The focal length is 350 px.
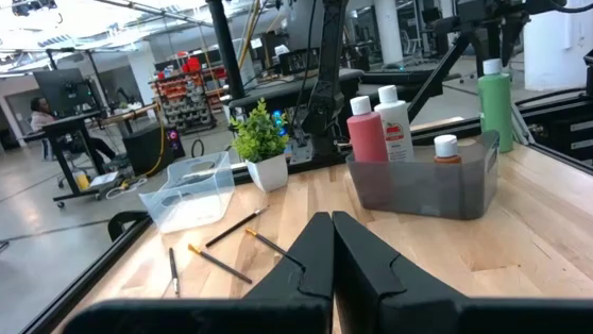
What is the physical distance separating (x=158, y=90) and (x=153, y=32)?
82.5cm

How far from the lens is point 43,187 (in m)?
4.653

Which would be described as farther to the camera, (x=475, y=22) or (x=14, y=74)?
(x=14, y=74)

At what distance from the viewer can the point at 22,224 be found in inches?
140.48

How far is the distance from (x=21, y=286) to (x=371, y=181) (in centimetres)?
281.2

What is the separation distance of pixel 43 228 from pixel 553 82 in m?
5.200

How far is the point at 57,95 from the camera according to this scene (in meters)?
3.585

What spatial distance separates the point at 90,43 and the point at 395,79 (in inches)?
190.89

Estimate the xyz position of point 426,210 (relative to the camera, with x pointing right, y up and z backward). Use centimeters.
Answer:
(17.5, -5.8, -46.1)

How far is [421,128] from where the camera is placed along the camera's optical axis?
0.798 metres

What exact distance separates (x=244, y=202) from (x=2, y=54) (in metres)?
5.490

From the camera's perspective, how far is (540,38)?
10.811 feet

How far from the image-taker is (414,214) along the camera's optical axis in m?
0.478

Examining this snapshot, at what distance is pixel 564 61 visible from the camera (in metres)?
3.203

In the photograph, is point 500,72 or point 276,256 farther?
point 500,72

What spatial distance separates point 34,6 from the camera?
4264mm

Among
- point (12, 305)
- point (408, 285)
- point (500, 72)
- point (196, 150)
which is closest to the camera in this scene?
point (408, 285)

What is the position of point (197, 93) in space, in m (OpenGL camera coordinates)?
(-1.343, 0.999, -4.653)

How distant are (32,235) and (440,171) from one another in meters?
3.953

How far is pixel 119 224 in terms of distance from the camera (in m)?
0.668

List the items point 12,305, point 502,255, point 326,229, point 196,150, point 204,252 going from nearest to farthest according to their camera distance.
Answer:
point 326,229
point 502,255
point 204,252
point 12,305
point 196,150

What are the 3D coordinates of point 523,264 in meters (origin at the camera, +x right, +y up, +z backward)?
(0.228, -0.098, -0.341)

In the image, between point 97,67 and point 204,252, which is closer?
point 204,252
